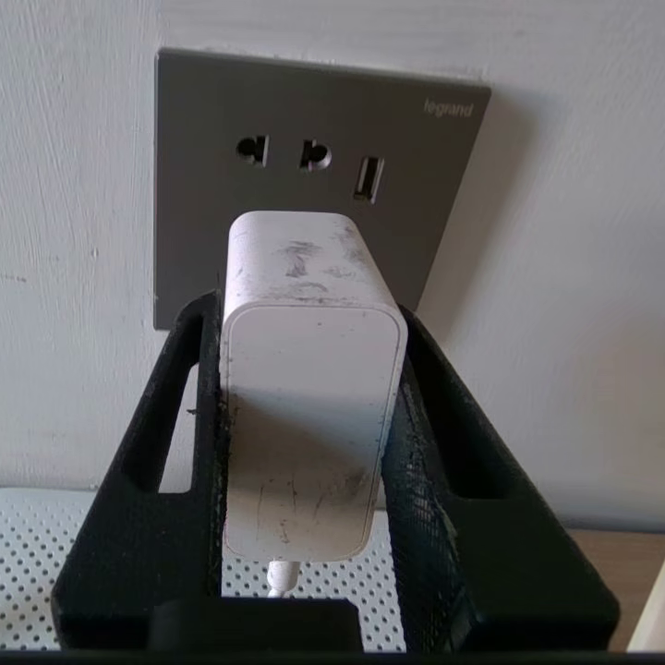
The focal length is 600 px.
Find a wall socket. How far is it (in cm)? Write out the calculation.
Position in the image: (286, 135)
Endpoints: (156, 189), (455, 194)
Apparent size = √((455 - 156)² + (194 - 189)²) = 299 px
Physical size ≈ 8.7 cm
Depth = focal length · physical size / apparent size = 600 · 8.7 / 299 = 17.5 cm
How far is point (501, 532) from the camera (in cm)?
7.1
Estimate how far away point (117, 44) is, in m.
0.16
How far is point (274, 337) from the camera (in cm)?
9.3
